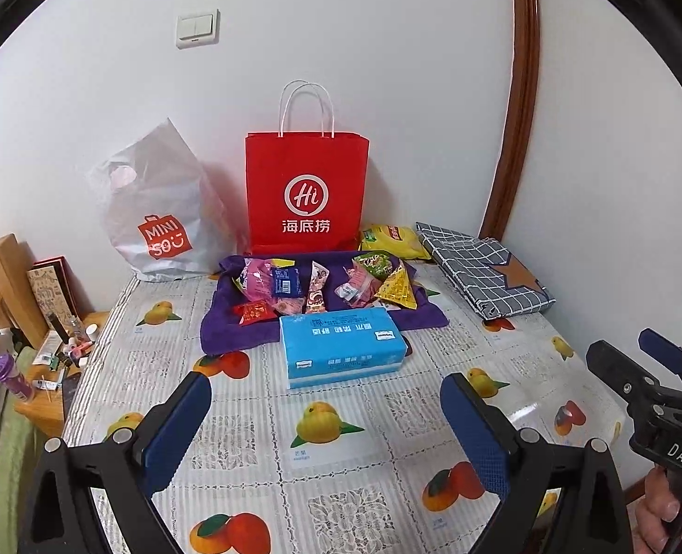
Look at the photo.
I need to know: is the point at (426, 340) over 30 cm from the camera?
Yes
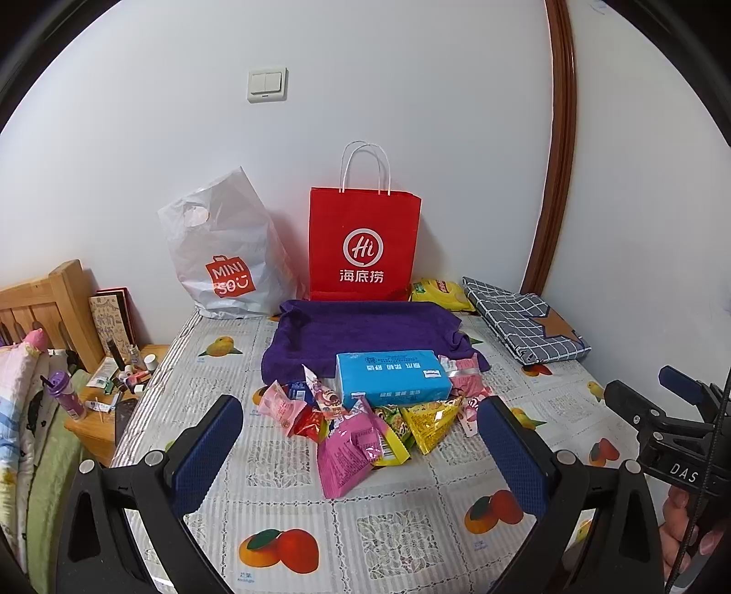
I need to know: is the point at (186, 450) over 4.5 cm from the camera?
Yes
